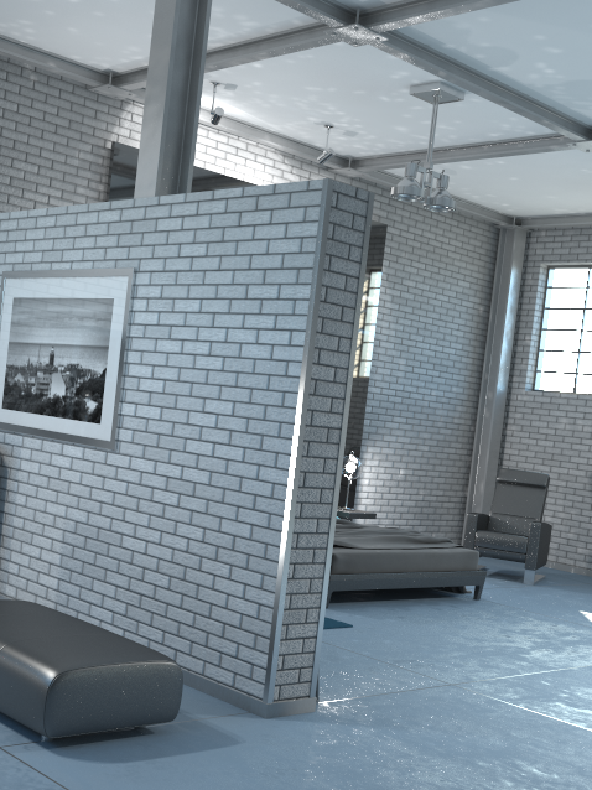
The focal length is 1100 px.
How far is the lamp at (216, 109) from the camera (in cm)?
894.4
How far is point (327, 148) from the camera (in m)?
9.78
